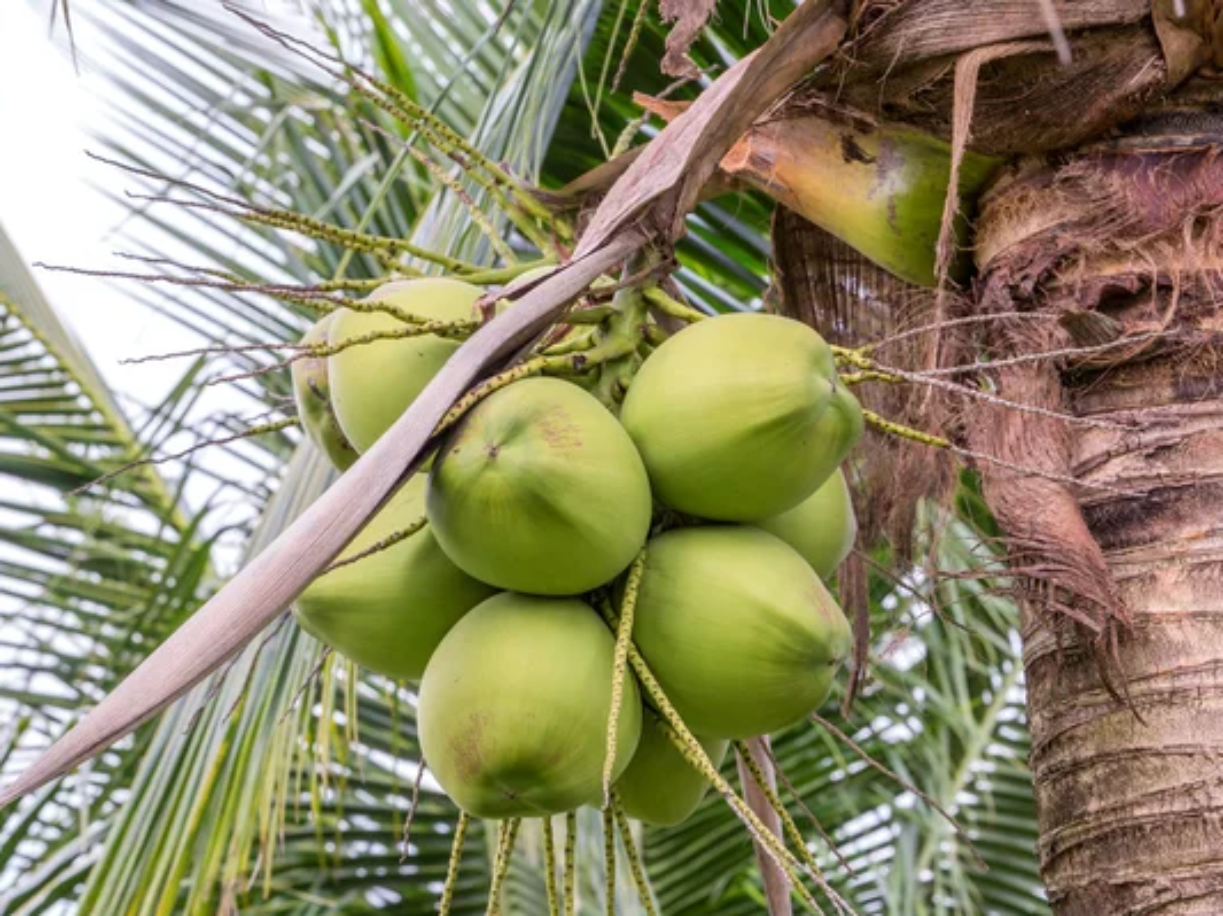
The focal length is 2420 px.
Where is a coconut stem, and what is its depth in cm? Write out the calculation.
Pixel: (712, 772)
Endpoints: (604, 604), (820, 914)
Apparent span = √((820 - 604)² + (914 - 604)²) = 378 px
True span ≈ 32.4 cm
Distance from the camera = focal length · true span / apparent span = 2420 · 32.4 / 378 = 207.4 cm
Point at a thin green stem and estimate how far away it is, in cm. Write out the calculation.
Pixel: (620, 673)
Endpoints: (604, 804), (643, 547)
Apparent span = √((643 - 604)² + (804 - 547)²) = 260 px
True span ≈ 21.6 cm
Distance from the camera = focal length · true span / apparent span = 2420 · 21.6 / 260 = 201.0 cm
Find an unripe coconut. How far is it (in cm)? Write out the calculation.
Pixel: (739, 416)
Endpoints: (632, 437), (850, 396)
Apparent span = √((850 - 632)² + (437 - 396)²) = 222 px
True span ≈ 19.6 cm
Distance from the camera = focal length · true span / apparent span = 2420 · 19.6 / 222 = 213.7 cm
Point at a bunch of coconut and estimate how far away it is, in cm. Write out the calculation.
Pixel: (574, 545)
Endpoints: (354, 540), (836, 563)
Apparent span = √((836 - 354)² + (563 - 540)²) = 483 px
True span ≈ 42.6 cm
Distance from the camera = focal length · true span / apparent span = 2420 · 42.6 / 483 = 213.4 cm
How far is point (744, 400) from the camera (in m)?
2.119
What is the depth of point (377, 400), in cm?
228.4
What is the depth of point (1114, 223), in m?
2.461
